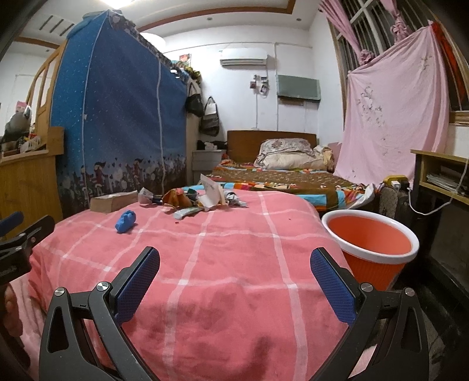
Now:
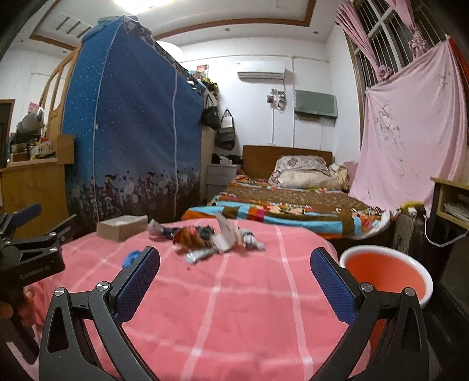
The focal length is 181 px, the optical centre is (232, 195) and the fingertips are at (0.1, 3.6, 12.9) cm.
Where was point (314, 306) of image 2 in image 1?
[296, 245]
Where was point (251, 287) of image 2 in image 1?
[233, 229]
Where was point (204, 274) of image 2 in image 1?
[191, 225]
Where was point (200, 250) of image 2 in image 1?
[187, 208]
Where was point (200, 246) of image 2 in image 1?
[187, 205]
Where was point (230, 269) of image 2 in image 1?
[214, 220]
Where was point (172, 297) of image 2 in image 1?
[161, 243]
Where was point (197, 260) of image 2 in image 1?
[184, 216]
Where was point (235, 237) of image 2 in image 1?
[219, 196]
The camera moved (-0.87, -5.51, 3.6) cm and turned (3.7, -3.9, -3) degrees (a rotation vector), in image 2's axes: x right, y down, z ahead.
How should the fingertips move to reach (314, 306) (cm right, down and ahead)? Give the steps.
Match in image 1: (296, 245)
Lens distortion: too large to triangulate
Estimated depth ≈ 18.0 cm
Right of the camera ≈ 10.5 cm
Down from the camera ≈ 14.2 cm
Offset = (right, down, depth) - fingertips = (10.5, 14.2, 18.0) - (0.1, 3.6, 12.9) = (10.4, 10.6, 5.1) cm
Is that point where the fingertips would close? no
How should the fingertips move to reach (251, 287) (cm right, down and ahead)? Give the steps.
Match in image 1: (233, 229)
Lens distortion: too large to triangulate
Estimated depth ≈ 22.1 cm
Right of the camera ≈ 2.5 cm
Down from the camera ≈ 12.3 cm
Offset = (right, down, depth) - fingertips = (2.5, 12.3, 22.1) - (0.1, 3.6, 12.9) = (2.4, 8.7, 9.2) cm
Is that point where the fingertips would close? no
